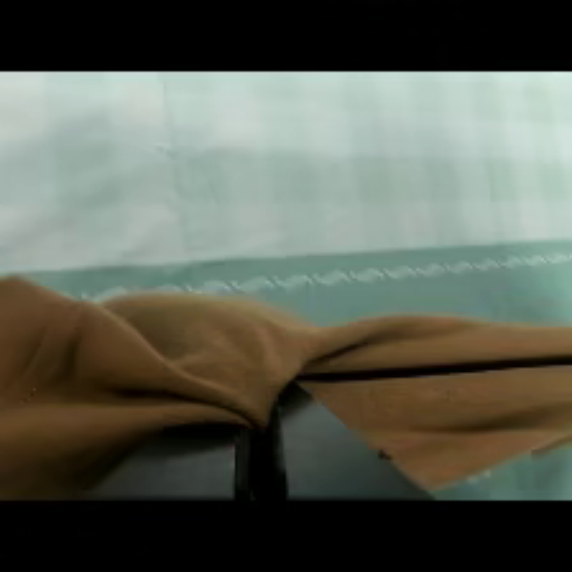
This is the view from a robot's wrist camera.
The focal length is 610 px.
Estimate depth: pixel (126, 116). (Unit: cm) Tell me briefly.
About 41.7 cm.
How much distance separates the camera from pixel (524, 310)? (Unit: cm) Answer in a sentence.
That's 58.5 cm.
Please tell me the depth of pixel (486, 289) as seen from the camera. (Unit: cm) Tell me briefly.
56.3 cm or so.
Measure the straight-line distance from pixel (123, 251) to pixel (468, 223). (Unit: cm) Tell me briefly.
Approximately 32.6 cm.
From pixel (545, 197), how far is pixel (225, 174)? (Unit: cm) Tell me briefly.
Straight line: 36.0 cm.
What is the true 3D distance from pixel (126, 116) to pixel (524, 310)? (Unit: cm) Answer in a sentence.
It comes to 40.4 cm.
